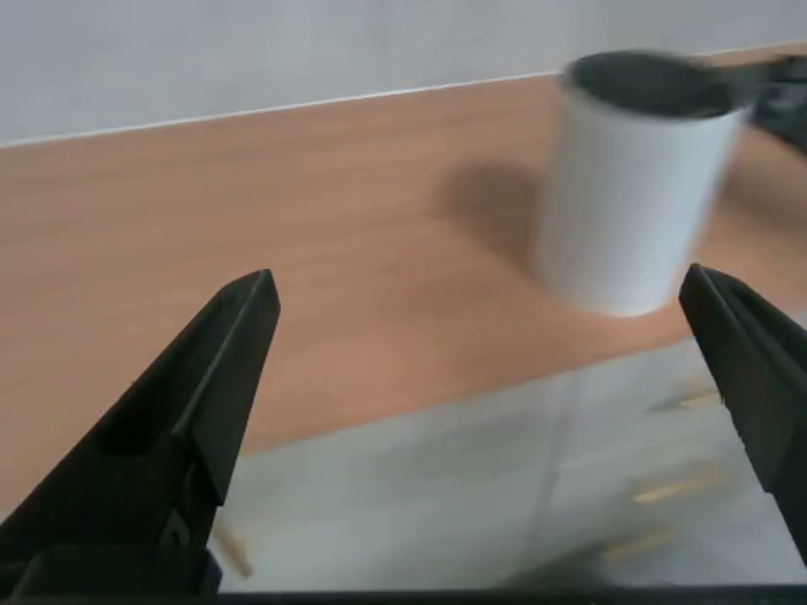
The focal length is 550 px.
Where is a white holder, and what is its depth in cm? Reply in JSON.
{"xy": [638, 185], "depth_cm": 41.2}
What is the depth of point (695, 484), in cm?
95.2
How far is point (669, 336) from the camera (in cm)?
50.3
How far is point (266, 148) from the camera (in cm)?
74.8
